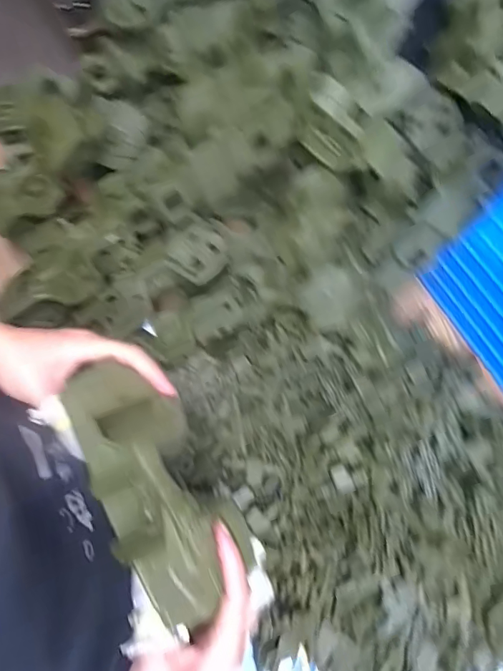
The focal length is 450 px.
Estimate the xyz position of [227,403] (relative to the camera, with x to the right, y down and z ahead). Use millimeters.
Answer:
(-32, 82, 546)

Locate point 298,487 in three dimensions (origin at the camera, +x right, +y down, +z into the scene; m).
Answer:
(0.050, 0.171, 0.519)

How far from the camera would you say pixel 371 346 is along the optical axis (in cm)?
54.8

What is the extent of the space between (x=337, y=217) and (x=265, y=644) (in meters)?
0.479

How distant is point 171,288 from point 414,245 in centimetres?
29.0

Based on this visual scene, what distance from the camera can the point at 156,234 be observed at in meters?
0.530

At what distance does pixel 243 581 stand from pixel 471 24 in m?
0.665

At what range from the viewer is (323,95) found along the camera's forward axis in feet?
1.567

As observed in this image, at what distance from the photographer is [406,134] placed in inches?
22.11

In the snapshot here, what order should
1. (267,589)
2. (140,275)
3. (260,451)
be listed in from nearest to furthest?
(267,589), (140,275), (260,451)

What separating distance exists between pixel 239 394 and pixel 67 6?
1311mm

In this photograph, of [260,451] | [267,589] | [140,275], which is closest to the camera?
[267,589]

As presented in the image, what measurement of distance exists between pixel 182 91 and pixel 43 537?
1.595ft

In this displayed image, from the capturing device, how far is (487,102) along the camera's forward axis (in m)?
0.450

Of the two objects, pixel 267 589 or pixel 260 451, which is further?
pixel 260 451

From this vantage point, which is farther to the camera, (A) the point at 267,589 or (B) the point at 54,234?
(B) the point at 54,234

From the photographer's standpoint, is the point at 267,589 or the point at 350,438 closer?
the point at 267,589

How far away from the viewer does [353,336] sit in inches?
21.66

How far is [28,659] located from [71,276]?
0.367m

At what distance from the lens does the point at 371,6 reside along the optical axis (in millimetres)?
533

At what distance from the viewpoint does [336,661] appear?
0.500 m

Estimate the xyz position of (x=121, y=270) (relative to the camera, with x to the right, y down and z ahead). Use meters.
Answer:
(-0.149, -0.074, 0.493)

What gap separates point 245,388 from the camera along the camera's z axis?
1.791ft
